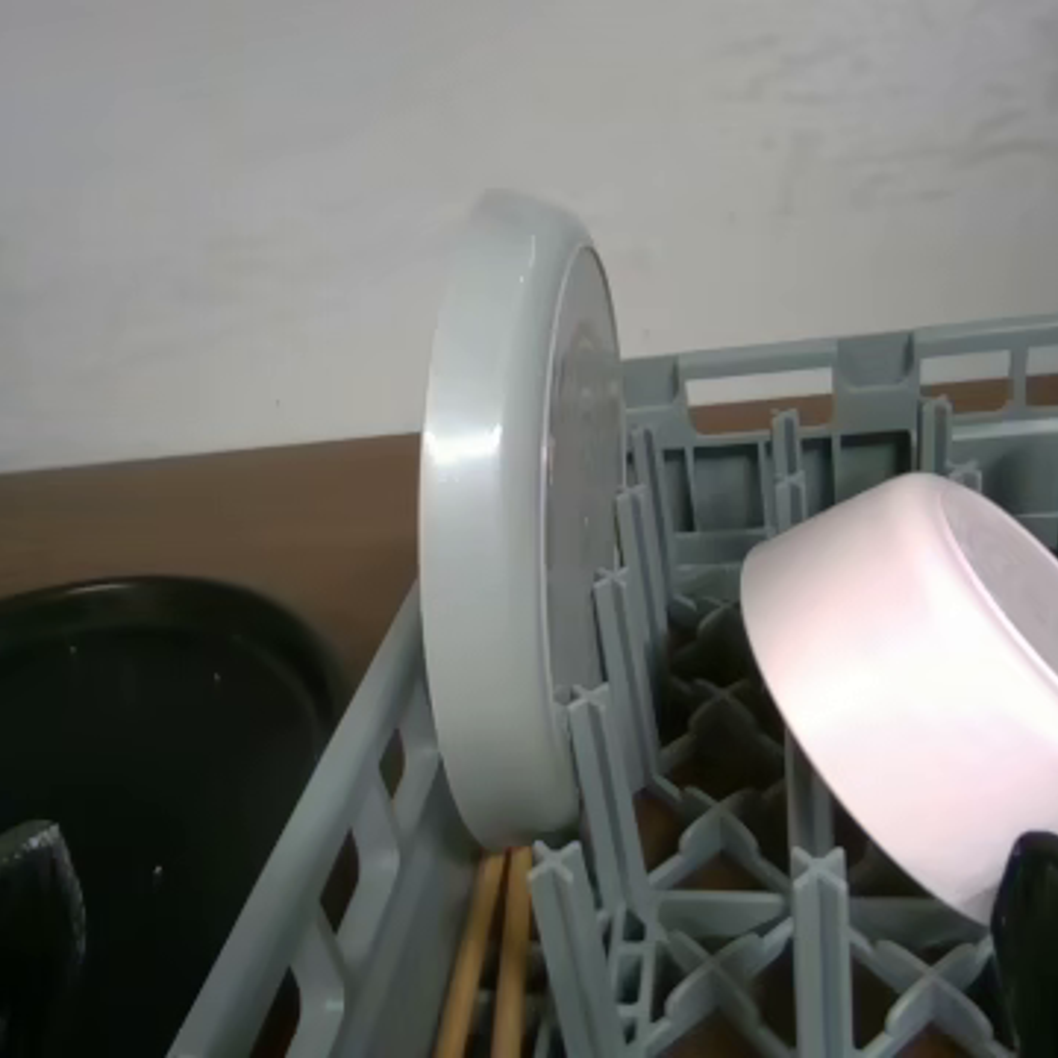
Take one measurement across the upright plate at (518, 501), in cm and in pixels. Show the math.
Actual size ≈ 16.5 cm
Edges: (521, 198), (521, 844)
Size in pixels = 844 − 198 = 646 px
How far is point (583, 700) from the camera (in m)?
0.239
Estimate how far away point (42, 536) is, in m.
0.634
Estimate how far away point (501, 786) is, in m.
0.228
